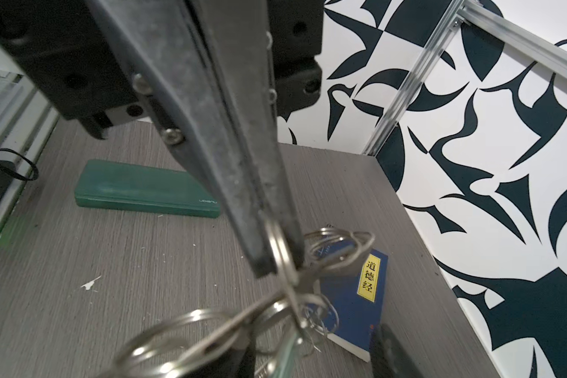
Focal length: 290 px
The blue booklet near (x=353, y=292) lies roughly 40.3 cm from the fingertips.
I need to move sideways to line up with the dark green case near (x=113, y=185), and the move is 29.1 cm left.
The dark green case near (x=113, y=185) lies ahead of the gripper tips, along the gripper axis, by 31.0 cm.
